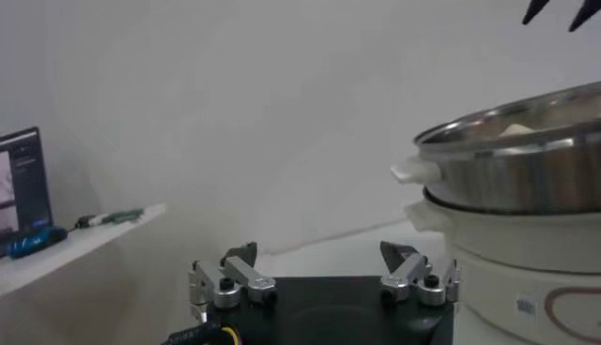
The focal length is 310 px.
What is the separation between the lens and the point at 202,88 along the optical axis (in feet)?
2.400

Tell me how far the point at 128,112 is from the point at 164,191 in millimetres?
215

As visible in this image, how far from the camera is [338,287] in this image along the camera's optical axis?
6.52 inches

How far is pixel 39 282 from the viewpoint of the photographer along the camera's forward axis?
33.10 inches

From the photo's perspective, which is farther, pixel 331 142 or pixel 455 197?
pixel 331 142

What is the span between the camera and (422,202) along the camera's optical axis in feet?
1.338

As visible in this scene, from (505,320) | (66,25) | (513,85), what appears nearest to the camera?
(505,320)

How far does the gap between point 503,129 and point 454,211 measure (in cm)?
23.8

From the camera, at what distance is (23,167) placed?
69.9cm

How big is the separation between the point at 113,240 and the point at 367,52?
0.795 meters

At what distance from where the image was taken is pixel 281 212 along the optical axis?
764mm

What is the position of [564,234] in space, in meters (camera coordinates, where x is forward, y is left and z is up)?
(0.255, -0.218, -0.050)

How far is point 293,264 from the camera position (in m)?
0.681

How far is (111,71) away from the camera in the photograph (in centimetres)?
74.2

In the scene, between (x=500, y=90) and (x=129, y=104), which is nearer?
(x=500, y=90)

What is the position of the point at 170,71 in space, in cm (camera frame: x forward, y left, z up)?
(73.1, 31.7, 24.7)

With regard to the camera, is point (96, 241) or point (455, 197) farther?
point (96, 241)

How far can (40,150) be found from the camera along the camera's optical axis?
70.4 cm

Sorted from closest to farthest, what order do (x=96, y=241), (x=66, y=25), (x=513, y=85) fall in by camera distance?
1. (x=96, y=241)
2. (x=513, y=85)
3. (x=66, y=25)

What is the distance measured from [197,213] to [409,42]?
25.40 inches

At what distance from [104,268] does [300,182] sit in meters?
0.583

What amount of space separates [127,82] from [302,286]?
2.526ft

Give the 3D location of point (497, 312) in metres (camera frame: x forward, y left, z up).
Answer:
(0.325, -0.206, -0.146)
